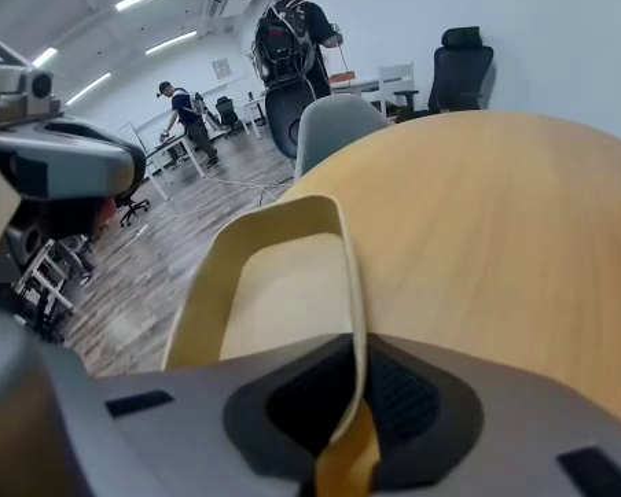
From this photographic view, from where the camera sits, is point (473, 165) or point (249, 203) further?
point (249, 203)

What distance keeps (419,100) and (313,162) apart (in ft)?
6.673

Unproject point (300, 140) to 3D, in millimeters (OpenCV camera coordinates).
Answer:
(-42, -339, 612)

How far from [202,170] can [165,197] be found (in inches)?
30.02

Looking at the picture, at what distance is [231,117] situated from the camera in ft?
16.724

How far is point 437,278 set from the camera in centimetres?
14.0

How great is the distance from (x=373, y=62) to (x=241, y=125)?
14.710 feet

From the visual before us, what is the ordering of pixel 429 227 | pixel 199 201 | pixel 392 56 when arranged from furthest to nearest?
pixel 199 201, pixel 392 56, pixel 429 227

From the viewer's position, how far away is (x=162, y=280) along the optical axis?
167.2 cm

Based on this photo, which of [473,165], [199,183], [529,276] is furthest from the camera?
[199,183]

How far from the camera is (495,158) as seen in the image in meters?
0.211

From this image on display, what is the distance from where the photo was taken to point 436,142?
0.941ft

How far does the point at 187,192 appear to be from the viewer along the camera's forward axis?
2991 millimetres

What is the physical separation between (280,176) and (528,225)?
2.446 meters

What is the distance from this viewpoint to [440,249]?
155mm

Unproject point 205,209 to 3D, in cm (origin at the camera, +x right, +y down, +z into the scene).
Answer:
(-124.4, -43.7, 236.6)

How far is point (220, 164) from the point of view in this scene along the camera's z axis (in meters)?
3.501

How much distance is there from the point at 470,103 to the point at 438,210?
1.479 metres

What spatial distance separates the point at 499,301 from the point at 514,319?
0.017 metres

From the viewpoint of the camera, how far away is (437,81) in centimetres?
121.1

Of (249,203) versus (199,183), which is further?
(199,183)

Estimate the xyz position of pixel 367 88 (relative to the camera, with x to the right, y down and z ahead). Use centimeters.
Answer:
(42.9, -135.2, 140.7)
